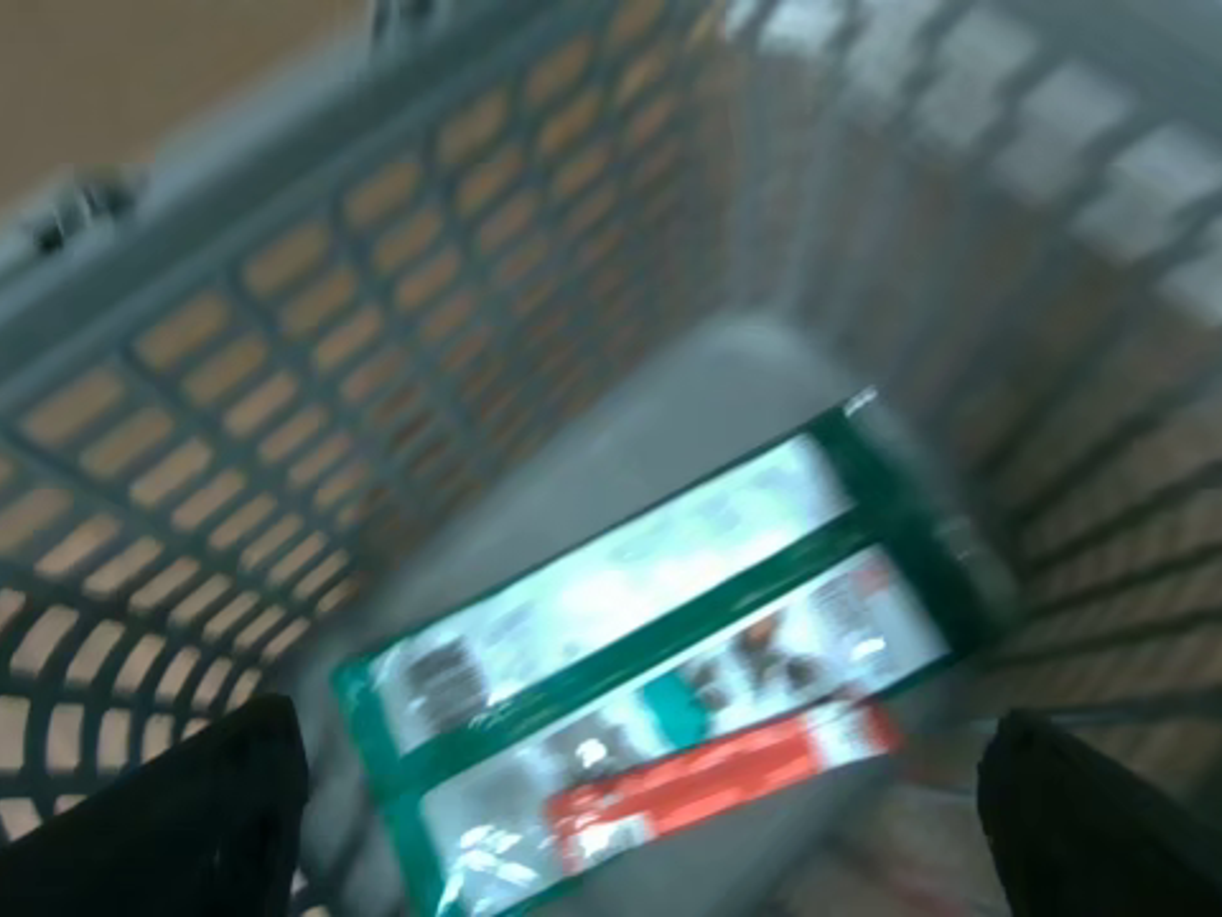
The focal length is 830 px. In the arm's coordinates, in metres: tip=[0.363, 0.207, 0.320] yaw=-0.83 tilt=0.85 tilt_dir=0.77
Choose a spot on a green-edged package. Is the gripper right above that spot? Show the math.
Green-edged package: pixel (777, 594)
Going straight down, the gripper lands at: (668, 792)
Gap right in the image ≈ 0.054 m
Gap up in the image ≈ 0.090 m
Image right, in the arm's axes = (cos(yaw), sin(yaw)) = (cos(-0.83), sin(-0.83)) = (0.675, -0.738)
Image up, in the arm's axes = (-sin(yaw), cos(yaw)) = (0.738, 0.675)
Move = gap right × image right + gap up × image up = 0.054 × (0.675, -0.738) + 0.090 × (0.738, 0.675) = (0.103, 0.021) m
Goal = tip + move = (0.363, 0.207) + (0.103, 0.021) = (0.466, 0.228) m
Distance to move = √(0.103² + 0.021²) = 0.105 m
Lined up (within 0.02 m)? 0.105 ≥ 0.02, so no
